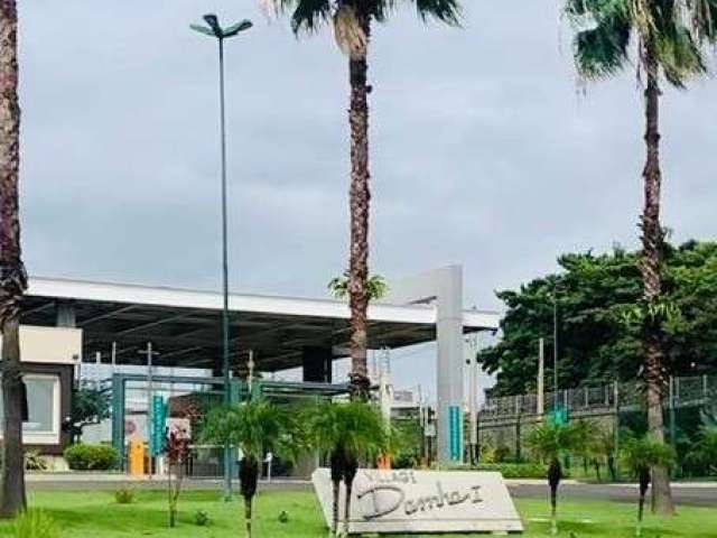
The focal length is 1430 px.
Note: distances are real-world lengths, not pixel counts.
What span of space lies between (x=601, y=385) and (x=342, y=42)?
130ft

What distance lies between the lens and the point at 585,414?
56219mm

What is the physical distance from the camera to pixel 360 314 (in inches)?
1004

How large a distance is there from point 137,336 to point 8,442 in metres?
44.9

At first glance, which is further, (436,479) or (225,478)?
(225,478)

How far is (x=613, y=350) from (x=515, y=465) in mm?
10111

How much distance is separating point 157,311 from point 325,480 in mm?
33768

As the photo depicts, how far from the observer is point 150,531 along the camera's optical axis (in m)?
20.2

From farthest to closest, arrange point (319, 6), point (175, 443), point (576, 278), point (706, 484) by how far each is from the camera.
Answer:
point (576, 278)
point (706, 484)
point (319, 6)
point (175, 443)

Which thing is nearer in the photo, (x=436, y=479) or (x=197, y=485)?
(x=436, y=479)

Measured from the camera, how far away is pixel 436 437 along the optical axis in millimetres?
56125

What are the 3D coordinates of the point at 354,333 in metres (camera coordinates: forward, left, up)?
(25.62, 0.07, -1.16)

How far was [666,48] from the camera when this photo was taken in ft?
95.4

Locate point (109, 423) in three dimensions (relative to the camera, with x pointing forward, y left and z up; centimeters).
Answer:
(5344, 933, -577)

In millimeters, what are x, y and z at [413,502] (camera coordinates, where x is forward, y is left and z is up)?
(22703, -882, -3715)

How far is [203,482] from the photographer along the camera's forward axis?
139 feet

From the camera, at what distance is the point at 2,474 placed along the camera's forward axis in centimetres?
2019

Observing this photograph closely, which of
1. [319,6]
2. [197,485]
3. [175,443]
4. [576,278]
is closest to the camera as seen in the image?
[175,443]

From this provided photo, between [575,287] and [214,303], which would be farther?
[575,287]

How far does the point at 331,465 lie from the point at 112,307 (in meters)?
35.4

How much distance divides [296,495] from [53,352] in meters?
19.3

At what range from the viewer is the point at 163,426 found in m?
45.9

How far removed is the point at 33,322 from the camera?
61.4 metres
